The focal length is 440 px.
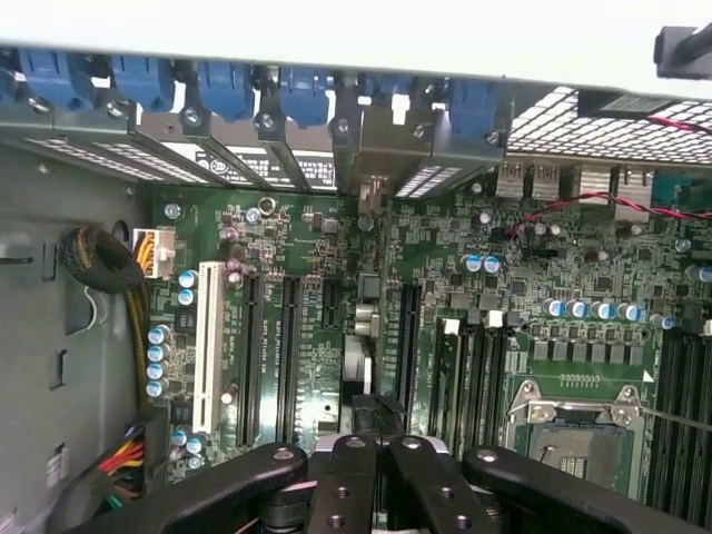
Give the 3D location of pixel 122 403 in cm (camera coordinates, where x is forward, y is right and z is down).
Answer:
(21.6, -11.6, 6.5)

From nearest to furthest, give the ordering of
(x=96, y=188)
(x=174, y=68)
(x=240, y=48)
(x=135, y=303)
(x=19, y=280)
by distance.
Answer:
(x=240, y=48) < (x=174, y=68) < (x=19, y=280) < (x=96, y=188) < (x=135, y=303)

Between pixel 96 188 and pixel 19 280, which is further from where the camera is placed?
pixel 96 188

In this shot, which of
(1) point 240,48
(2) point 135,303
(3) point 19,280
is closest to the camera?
(1) point 240,48

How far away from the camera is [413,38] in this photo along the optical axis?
0.251ft

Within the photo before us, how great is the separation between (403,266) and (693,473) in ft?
0.65

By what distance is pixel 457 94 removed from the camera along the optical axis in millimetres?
105

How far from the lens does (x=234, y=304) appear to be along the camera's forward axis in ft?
0.74

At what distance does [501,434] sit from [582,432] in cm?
4.4

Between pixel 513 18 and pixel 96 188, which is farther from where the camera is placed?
pixel 96 188

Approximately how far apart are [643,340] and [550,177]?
10.6 cm

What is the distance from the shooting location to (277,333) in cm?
22.9

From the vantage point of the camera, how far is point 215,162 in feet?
0.53

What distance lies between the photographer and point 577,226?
0.23 metres

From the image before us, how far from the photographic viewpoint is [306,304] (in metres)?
0.23

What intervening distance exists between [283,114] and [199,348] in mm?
141

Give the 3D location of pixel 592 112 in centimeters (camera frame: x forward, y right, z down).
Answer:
(10.0, 5.5, -3.7)

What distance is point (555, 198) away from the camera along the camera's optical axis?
0.701ft

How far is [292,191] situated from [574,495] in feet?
0.59

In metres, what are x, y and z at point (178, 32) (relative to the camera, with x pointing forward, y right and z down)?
(0.075, -0.031, -0.042)

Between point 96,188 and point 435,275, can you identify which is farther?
point 435,275

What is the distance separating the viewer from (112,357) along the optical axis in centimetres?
20.6

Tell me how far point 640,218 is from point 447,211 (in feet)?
0.29
